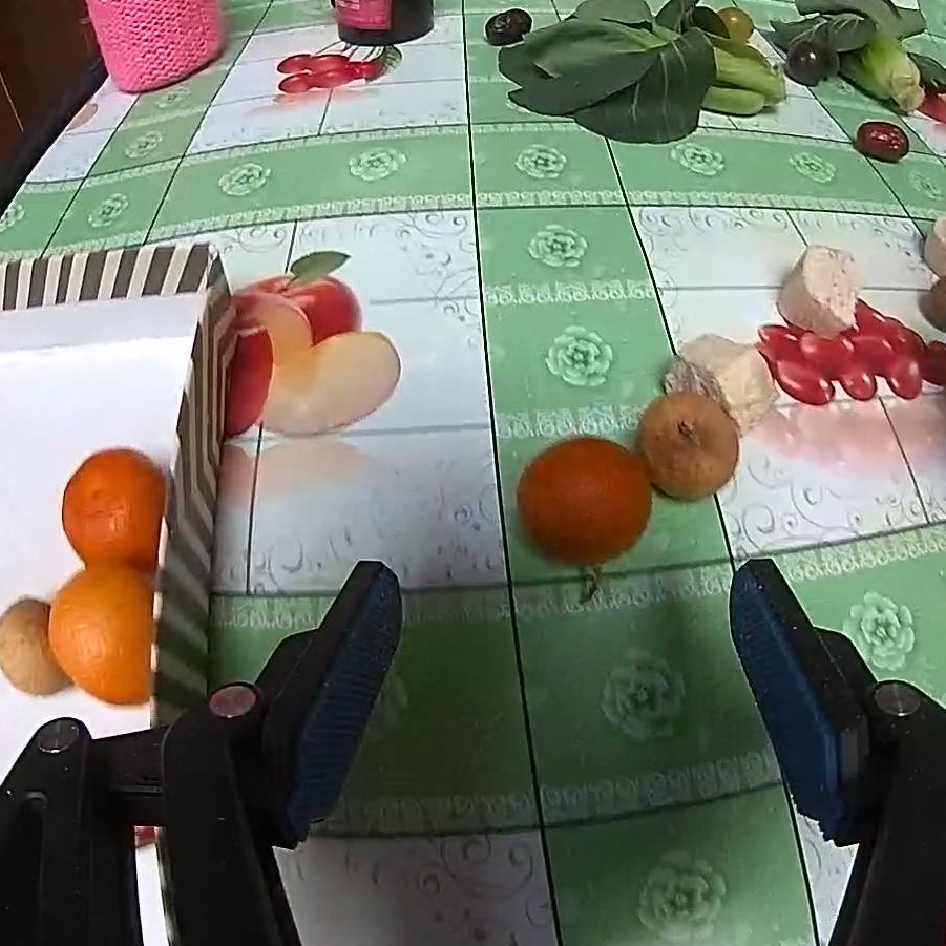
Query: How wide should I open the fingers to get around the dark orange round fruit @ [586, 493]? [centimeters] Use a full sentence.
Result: In reality, the dark orange round fruit @ [586, 493] is 3.0 cm wide.
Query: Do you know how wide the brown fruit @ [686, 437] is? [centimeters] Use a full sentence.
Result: The real-world width of the brown fruit @ [686, 437] is close to 2.5 cm.
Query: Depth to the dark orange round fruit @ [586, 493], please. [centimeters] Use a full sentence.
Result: The dark orange round fruit @ [586, 493] is at a depth of 14.2 cm.
